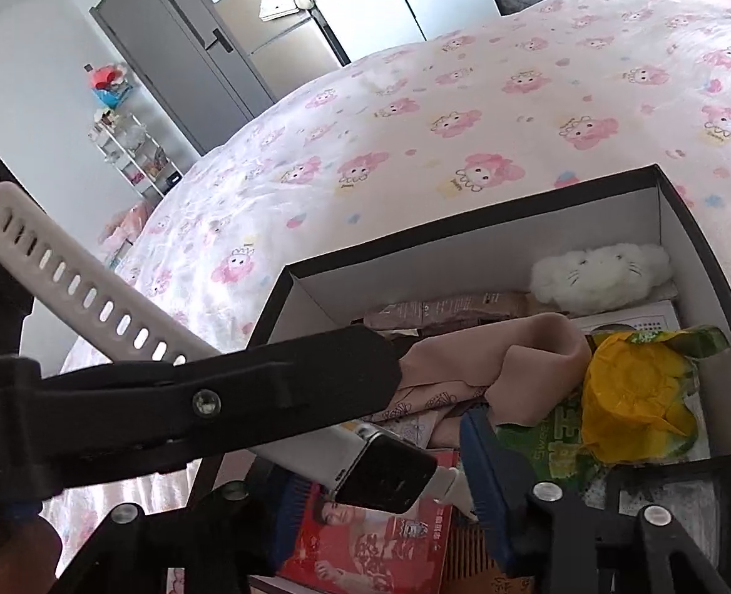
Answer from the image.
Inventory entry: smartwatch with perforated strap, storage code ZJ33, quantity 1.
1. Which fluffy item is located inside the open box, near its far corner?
A fluffy white item with a face is inside the box near its far corner.
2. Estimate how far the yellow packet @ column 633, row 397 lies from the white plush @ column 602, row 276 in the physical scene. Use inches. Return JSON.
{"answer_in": 3.6}
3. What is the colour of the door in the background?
Grey
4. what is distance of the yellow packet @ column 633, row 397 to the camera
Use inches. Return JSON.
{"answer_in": 5.2}
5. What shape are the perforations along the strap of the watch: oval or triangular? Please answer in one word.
Oval
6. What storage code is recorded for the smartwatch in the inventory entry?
The storage code recorded for the smartwatch is ZJ33.
